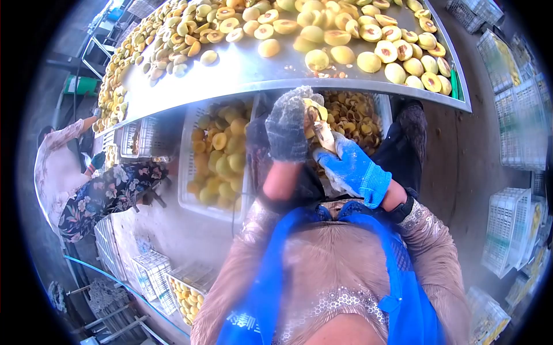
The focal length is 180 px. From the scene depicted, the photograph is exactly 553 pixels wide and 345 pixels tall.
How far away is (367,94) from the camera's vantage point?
1.964ft

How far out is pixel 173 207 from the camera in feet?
3.589

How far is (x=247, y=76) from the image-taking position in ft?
1.465

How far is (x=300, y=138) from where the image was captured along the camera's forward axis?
0.801ft

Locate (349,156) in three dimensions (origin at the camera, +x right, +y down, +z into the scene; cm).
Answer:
(8.1, -2.7, 24.1)

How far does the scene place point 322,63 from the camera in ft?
1.247

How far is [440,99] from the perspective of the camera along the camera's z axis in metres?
0.296

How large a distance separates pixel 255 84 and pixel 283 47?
0.552 feet

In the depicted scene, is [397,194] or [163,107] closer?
[397,194]

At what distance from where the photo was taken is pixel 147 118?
2.642 feet

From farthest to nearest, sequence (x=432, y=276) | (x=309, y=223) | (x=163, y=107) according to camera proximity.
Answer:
(x=163, y=107), (x=309, y=223), (x=432, y=276)

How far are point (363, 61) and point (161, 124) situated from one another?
3.829ft

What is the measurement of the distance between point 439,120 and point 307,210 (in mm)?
869

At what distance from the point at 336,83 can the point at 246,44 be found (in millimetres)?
335

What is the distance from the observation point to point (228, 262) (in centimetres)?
27.1

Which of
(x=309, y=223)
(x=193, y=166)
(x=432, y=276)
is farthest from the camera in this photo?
(x=193, y=166)

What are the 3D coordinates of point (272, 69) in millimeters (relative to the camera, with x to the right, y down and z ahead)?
(-54, -298, 431)

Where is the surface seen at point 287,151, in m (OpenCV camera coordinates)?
(-0.006, -0.034, 0.250)

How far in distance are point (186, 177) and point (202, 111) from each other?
32.2 centimetres

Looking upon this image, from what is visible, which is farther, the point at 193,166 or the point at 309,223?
the point at 193,166

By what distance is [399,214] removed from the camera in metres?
0.240

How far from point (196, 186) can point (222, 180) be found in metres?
0.199
